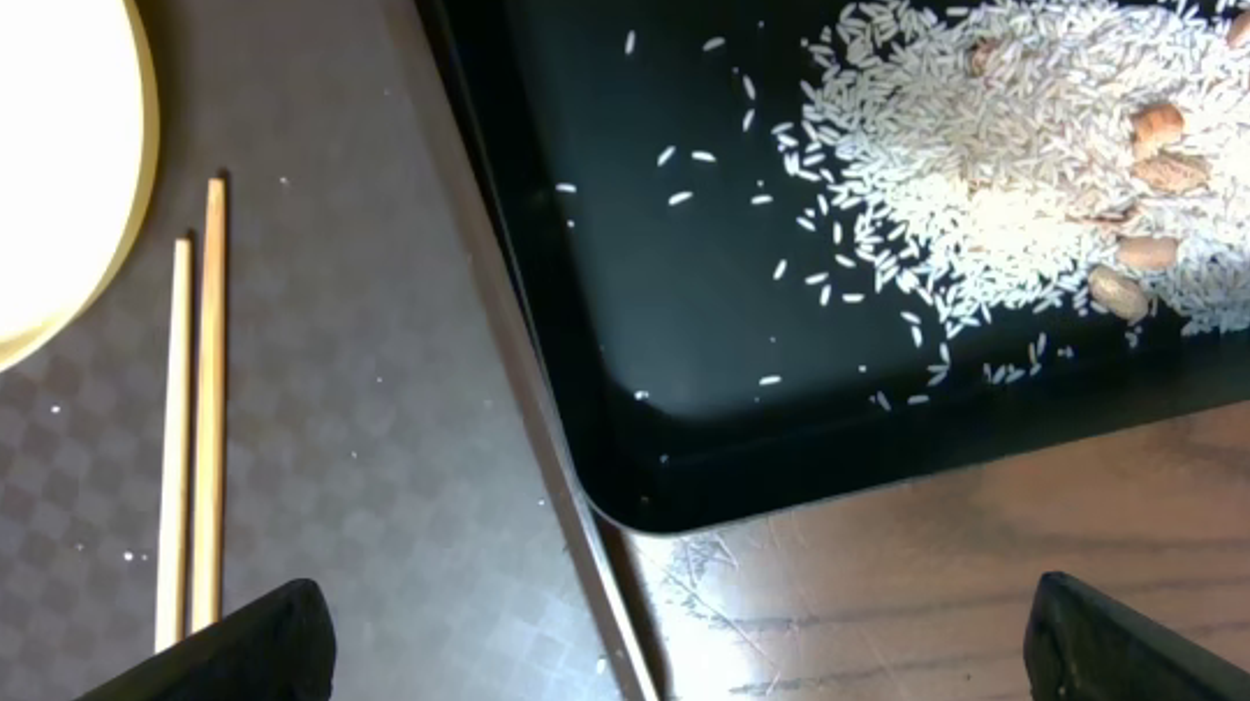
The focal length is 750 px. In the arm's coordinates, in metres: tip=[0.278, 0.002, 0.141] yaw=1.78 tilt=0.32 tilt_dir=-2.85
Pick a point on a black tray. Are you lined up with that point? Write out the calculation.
Black tray: pixel (663, 318)
Where the gripper would land: (679, 425)
Error right in the image ≈ -0.006 m
Error up in the image ≈ 0.035 m
Image right, in the arm's axes = (cos(yaw), sin(yaw)) = (cos(1.78), sin(1.78)) = (-0.208, 0.978)
Image up, in the arm's axes = (-sin(yaw), cos(yaw)) = (-0.978, -0.208)
Move = error right × image right + error up × image up = -0.006 × (-0.208, 0.978) + 0.035 × (-0.978, -0.208) = (-0.033, -0.013) m
New position = tip + move = (0.278, 0.002) + (-0.033, -0.013) = (0.245, -0.011) m
Length of the move = √((-0.033)² + (-0.013)²) = 0.035 m
Lined up (within 0.02 m)? 0.035 ≥ 0.02, so no
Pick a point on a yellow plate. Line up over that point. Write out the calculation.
Yellow plate: pixel (47, 82)
Where the gripper would land: (679, 425)
Error right in the image ≈ -0.199 m
Error up in the image ≈ 0.108 m
Image right, in the arm's axes = (cos(yaw), sin(yaw)) = (cos(1.78), sin(1.78)) = (-0.208, 0.978)
Image up, in the arm's axes = (-sin(yaw), cos(yaw)) = (-0.978, -0.208)
Move = error right × image right + error up × image up = -0.199 × (-0.208, 0.978) + 0.108 × (-0.978, -0.208) = (-0.064, -0.217) m
New position = tip + move = (0.278, 0.002) + (-0.064, -0.217) = (0.214, -0.215) m
Length of the move = √((-0.064)² + (-0.217)²) = 0.226 m
Already lined up (within 0.02 m)? 0.226 ≥ 0.02, so no
